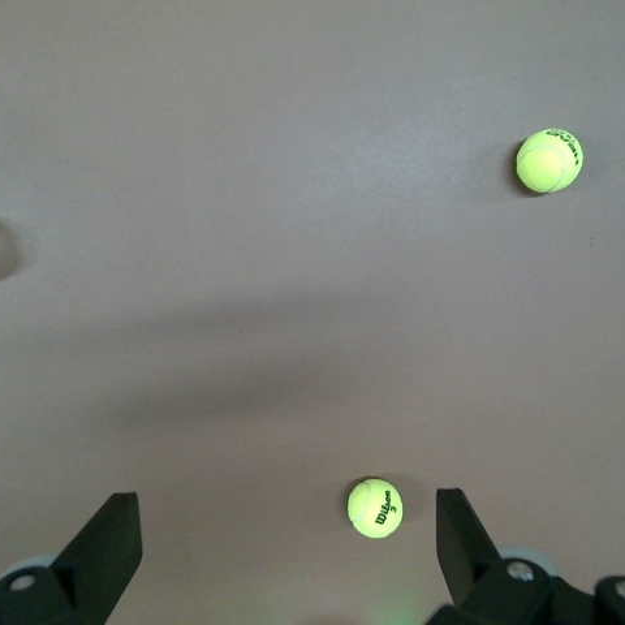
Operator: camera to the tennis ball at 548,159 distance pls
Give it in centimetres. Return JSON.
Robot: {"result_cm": 52.8}
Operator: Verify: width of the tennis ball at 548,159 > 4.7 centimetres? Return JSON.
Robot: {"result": true}
